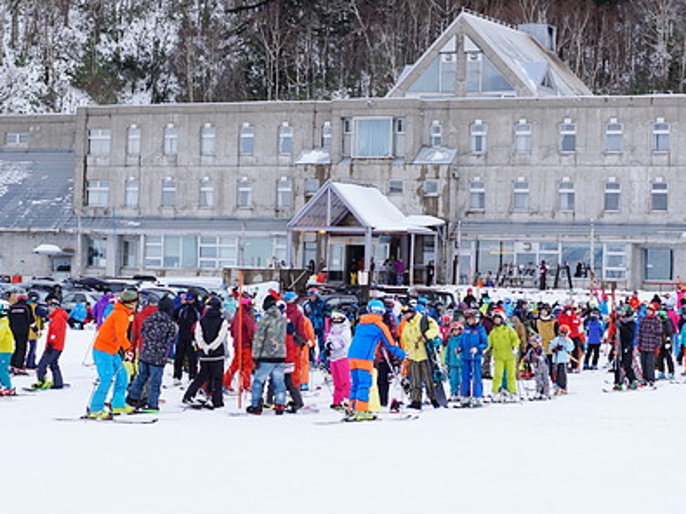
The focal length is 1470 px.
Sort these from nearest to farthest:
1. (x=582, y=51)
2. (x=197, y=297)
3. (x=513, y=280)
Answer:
(x=197, y=297) < (x=513, y=280) < (x=582, y=51)

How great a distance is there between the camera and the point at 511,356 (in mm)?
22556

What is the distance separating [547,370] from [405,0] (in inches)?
2180

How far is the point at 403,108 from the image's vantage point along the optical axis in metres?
56.8

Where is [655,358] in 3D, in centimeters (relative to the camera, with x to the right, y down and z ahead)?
(550, 179, 2581)

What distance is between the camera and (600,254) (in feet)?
177

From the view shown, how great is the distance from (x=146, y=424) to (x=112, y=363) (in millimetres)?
925

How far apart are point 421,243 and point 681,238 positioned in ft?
32.6

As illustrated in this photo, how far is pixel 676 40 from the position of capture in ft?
254

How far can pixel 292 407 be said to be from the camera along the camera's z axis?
64.2 feet

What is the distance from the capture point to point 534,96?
57.5 meters

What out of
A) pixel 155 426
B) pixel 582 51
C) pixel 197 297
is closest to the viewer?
pixel 155 426

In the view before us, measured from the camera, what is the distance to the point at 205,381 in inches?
787

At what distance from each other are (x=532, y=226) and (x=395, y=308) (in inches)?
1256

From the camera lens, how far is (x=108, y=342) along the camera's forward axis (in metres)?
18.1

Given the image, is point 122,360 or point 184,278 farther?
point 184,278

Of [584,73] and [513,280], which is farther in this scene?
[584,73]

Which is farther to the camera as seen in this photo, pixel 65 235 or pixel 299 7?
pixel 299 7

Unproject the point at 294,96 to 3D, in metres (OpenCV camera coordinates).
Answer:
(-2.57, -8.50, 77.98)

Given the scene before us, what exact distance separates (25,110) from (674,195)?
1491 inches

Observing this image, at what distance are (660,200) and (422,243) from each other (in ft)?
30.1

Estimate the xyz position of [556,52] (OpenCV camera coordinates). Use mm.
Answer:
(10152, -9697, 69673)

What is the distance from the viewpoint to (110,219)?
60.9m
